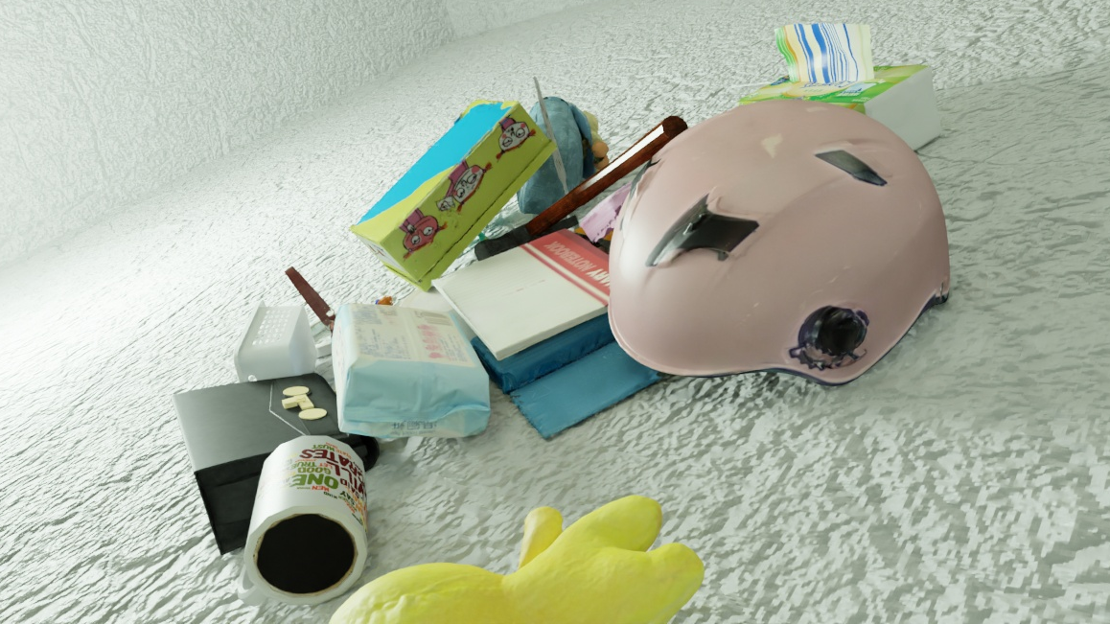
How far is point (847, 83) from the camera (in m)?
0.881
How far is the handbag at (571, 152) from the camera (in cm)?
112.9
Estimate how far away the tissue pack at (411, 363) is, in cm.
72.2
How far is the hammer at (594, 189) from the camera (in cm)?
90.2
